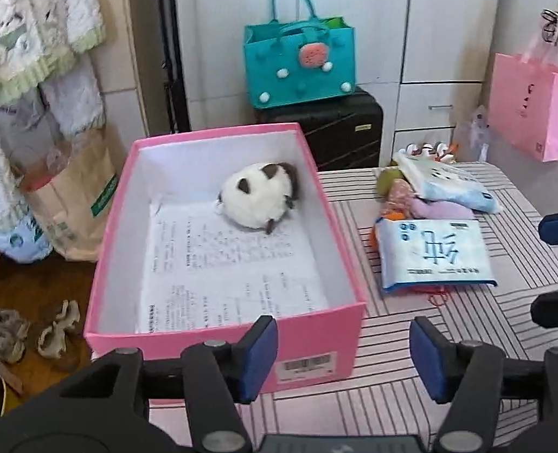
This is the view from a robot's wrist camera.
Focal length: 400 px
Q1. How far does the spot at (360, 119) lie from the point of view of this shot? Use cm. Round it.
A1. That's 108 cm.

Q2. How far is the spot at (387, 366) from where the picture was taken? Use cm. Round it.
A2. The camera is 35 cm from the spot at (387, 366).

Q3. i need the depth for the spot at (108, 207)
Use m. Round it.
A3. Maybe 1.19 m.

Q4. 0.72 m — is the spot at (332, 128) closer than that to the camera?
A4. no

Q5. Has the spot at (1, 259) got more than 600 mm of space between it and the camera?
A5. yes

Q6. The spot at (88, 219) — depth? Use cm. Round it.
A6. Close to 112 cm.

